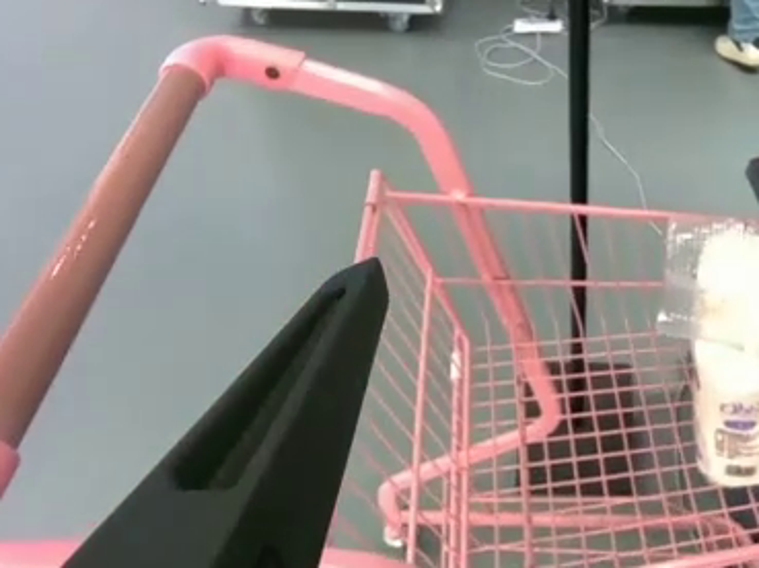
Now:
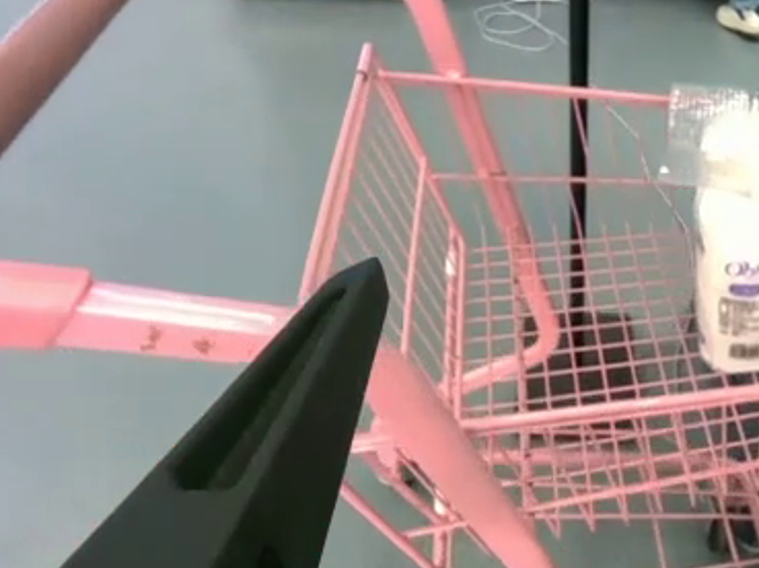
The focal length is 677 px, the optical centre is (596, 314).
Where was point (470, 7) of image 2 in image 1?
[470, 39]
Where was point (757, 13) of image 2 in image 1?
[755, 45]
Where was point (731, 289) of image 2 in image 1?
[726, 423]
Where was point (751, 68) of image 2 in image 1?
[751, 103]
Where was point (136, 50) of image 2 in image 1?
[141, 88]
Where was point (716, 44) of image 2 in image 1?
[715, 76]
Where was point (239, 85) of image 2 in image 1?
[243, 123]
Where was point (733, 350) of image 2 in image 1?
[729, 469]
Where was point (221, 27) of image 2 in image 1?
hidden
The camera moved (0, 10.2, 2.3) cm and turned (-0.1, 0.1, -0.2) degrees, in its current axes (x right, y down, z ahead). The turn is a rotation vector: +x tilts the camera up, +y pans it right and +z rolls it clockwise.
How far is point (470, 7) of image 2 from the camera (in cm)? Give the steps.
Same point in image 1: (470, 39)
Lens distortion: small
Without the rotation = (470, 39) rotated by (0.1, -0.1, 0.2) degrees = (470, 37)
Disparity in y = 37 − 7 = 30 px
Pixels from centre = 37 − 314 = -277 px
Depth = (focal length × move down − pixels from centre × move ahead) ÷ disparity = (677 × 10.2 − (-277) × 2.3) ÷ 30 = (6905.4 − (-637.1)) ÷ 30 = 7542.5 ÷ 30 = 251.4 cm
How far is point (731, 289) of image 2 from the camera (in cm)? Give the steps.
Same point in image 1: (726, 423)
Lens distortion: small
Without the rotation = (726, 423) rotated by (0.1, -0.1, 0.2) degrees = (724, 422)
Disparity in y = 422 − 289 = 133 px
Pixels from centre = 422 − 314 = 108 px
Depth = (focal length × move down − pixels from centre × move ahead) ÷ disparity = (677 × 10.2 − 108 × 2.3) ÷ 133 = (6905.4 − 248.4) ÷ 133 = 6657 ÷ 133 = 50.1 cm
